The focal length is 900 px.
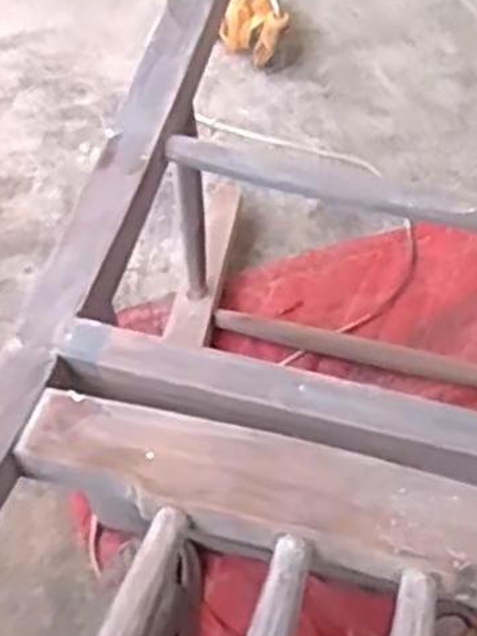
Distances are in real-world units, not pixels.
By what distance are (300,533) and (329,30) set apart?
3.595 ft

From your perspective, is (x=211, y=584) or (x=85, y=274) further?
(x=211, y=584)

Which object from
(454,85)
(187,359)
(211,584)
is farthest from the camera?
(454,85)

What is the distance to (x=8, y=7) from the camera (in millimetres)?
1474

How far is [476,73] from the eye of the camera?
4.489 ft

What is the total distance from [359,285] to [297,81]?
0.39 meters

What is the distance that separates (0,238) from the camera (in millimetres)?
1292

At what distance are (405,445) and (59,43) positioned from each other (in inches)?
44.68

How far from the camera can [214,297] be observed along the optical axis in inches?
44.61

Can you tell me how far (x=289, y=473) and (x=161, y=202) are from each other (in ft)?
2.49

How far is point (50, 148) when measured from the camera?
135.2 centimetres

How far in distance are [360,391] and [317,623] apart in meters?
0.46

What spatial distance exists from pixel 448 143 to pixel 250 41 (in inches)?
13.14

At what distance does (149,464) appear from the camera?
1.847 feet

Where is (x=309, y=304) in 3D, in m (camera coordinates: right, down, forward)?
(0.095, -0.018, 1.181)

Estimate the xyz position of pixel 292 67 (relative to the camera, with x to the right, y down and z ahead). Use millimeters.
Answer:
(84, -388, 1378)

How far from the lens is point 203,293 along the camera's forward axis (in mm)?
1127

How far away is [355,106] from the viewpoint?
1.37 metres

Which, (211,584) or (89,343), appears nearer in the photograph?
(89,343)

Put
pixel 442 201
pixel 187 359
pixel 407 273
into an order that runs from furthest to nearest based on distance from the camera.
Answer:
pixel 407 273 > pixel 442 201 > pixel 187 359

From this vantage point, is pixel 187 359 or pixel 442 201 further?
pixel 442 201

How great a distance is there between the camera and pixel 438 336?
1.14 m

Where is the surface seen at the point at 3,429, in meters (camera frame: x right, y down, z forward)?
(-0.146, 0.069, 0.581)
